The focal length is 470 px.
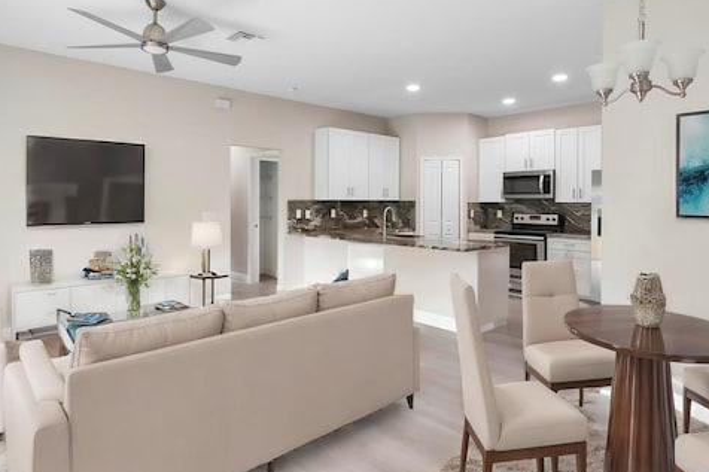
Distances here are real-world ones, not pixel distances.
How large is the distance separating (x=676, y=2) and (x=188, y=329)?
3.47 metres

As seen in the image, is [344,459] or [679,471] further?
[344,459]

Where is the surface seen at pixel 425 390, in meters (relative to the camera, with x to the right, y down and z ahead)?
(0.50, 1.10, 3.49)

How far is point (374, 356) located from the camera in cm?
289

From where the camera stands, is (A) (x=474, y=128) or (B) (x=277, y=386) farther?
(A) (x=474, y=128)

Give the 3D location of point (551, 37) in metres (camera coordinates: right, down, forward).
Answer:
(1.73, -1.75, 4.14)

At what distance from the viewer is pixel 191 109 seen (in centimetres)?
560

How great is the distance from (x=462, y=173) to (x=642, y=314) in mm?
5788

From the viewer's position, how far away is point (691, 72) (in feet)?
6.82

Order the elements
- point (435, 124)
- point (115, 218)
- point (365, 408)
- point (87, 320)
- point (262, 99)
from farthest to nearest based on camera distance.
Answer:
1. point (435, 124)
2. point (262, 99)
3. point (115, 218)
4. point (87, 320)
5. point (365, 408)

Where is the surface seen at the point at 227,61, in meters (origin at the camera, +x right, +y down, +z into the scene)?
(-0.98, -1.34, 3.48)

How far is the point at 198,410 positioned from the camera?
204 cm

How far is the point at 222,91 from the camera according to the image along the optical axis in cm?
590

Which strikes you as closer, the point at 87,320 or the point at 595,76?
the point at 595,76

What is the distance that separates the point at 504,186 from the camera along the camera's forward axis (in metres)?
7.61

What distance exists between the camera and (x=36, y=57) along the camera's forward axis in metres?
4.38

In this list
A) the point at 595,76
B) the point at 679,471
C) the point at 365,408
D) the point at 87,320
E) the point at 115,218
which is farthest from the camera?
the point at 115,218

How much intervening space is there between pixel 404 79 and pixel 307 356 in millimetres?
4067

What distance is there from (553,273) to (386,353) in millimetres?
1226

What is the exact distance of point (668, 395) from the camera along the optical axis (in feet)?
6.99

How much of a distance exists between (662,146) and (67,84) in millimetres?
5238

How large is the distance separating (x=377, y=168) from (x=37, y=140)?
4854 mm

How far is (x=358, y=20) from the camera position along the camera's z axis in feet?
12.1
